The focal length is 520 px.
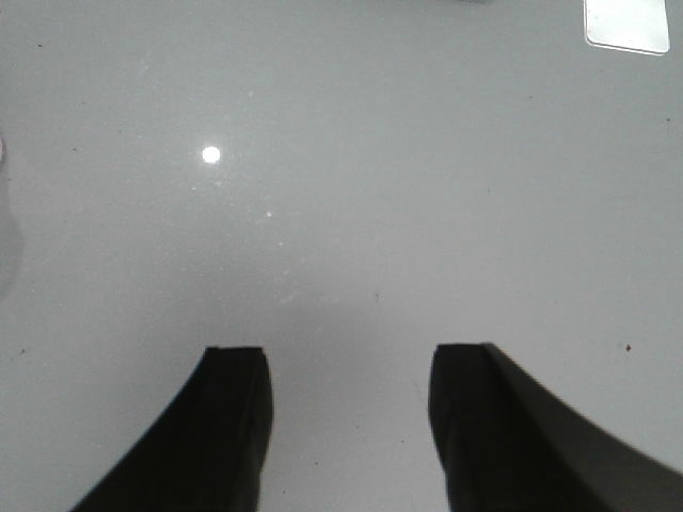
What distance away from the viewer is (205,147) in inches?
13.83

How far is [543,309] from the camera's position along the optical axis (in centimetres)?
32.1

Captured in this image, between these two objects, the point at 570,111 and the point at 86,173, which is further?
the point at 570,111

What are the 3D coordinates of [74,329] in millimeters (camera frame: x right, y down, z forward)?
(-151, 49, 302)

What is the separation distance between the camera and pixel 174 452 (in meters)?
0.08

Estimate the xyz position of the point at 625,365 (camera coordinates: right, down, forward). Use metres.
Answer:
(0.169, 0.071, 0.311)

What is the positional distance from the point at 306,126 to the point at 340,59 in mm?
63

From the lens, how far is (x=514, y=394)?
0.09m

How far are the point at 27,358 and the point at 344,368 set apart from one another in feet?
0.58

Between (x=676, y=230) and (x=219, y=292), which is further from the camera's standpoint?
(x=676, y=230)

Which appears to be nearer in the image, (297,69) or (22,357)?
(22,357)

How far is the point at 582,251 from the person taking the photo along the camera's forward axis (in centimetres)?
33.7

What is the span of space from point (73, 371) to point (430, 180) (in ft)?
0.80

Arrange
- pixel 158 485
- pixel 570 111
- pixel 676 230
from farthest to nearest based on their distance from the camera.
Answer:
pixel 570 111 → pixel 676 230 → pixel 158 485

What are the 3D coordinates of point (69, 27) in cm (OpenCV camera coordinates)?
(-19.3, -15.6, 38.2)

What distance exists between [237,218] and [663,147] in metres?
0.30

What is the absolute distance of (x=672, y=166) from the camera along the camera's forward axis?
365 mm

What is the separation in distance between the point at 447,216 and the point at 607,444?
10.69 inches

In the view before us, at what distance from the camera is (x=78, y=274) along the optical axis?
314 mm

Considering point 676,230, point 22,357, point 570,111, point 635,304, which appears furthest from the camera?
point 570,111

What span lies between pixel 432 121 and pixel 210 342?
21.0 cm

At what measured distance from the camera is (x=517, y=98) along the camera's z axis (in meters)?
0.38

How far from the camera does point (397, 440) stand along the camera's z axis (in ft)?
0.95
